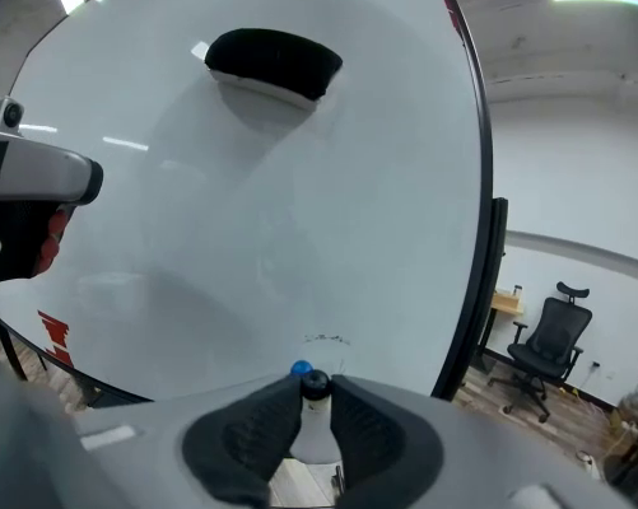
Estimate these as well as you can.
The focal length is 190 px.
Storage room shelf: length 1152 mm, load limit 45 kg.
Say the depth of the spot at pixel (304, 302). In cm, please.

18.0

Give me the depth of the spot at (315, 386). In cm, please.

9.2

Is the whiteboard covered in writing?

No, the whiteboard is mostly blank.

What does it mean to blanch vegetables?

Boil briefly, then cool in ice water

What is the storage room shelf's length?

1152 mm

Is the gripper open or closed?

The gripper is partly open, with a gap between its jaws.

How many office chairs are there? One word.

One

